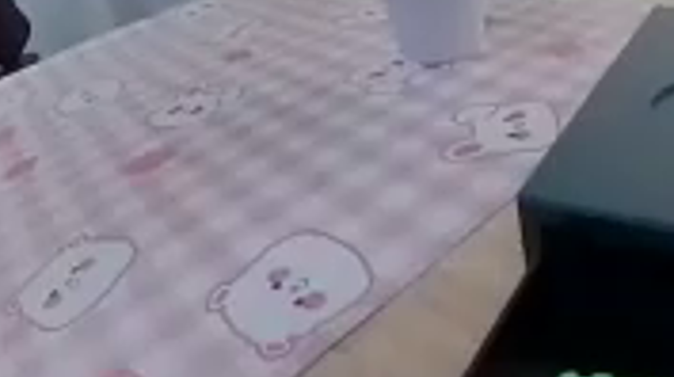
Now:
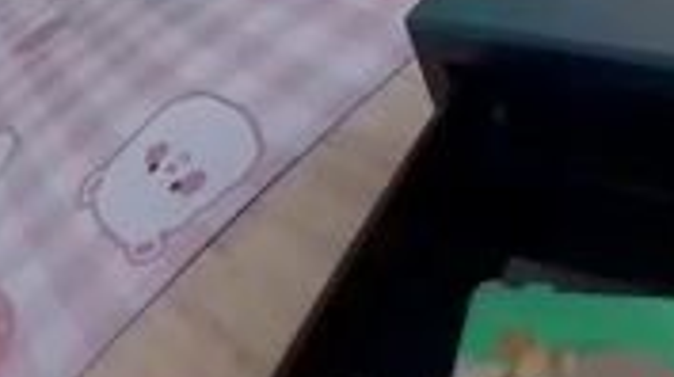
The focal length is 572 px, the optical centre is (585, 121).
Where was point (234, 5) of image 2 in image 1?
[334, 161]
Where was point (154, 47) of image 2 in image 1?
[264, 188]
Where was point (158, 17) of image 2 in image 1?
[264, 163]
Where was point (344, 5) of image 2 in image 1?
[429, 171]
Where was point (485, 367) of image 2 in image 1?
out of view
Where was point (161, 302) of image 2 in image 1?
out of view
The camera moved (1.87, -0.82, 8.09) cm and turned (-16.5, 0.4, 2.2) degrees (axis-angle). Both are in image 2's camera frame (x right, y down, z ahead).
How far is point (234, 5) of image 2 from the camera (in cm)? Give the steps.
In image 1: (334, 161)
Lens distortion: too large to triangulate
Depth: about 28.8 cm
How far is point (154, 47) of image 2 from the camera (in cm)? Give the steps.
In image 1: (264, 188)
Lens distortion: too large to triangulate
Depth: about 26.8 cm
